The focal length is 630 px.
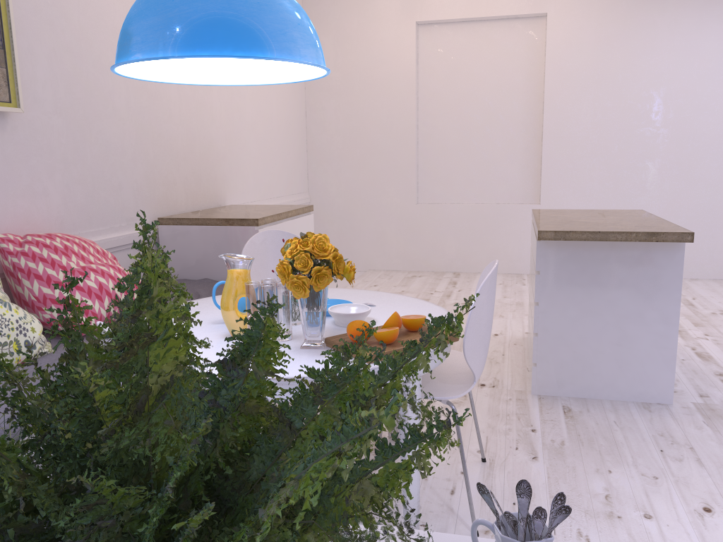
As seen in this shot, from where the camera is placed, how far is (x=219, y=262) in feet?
12.3

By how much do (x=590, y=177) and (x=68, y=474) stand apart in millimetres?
6143

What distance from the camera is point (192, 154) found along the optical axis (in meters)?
4.26

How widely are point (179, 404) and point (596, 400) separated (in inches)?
118

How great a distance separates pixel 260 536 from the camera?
0.30 m

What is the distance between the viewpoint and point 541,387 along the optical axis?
10.2 ft

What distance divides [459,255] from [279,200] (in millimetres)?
1923

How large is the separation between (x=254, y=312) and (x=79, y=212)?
302 centimetres

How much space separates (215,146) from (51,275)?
2.26 metres

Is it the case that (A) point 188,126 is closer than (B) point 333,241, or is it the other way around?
(A) point 188,126

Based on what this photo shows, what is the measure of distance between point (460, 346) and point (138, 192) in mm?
2164

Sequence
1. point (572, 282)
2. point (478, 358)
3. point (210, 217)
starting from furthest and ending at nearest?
point (210, 217) > point (572, 282) > point (478, 358)

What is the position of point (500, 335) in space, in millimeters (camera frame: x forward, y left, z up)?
(4173, -929, -431)

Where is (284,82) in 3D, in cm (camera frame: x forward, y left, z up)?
(191, 23, 57)

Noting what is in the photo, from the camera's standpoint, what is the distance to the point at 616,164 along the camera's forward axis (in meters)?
5.91

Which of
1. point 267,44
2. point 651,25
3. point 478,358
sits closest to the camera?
point 267,44

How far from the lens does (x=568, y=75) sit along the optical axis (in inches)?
231

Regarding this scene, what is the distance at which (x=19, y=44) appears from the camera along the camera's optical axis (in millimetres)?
2763

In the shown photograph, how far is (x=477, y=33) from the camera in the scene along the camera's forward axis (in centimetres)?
612

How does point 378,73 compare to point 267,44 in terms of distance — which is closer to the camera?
point 267,44

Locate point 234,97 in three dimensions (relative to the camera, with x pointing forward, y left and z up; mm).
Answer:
(4881, 988, 1351)

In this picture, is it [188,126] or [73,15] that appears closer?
[73,15]

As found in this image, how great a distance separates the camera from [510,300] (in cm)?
527
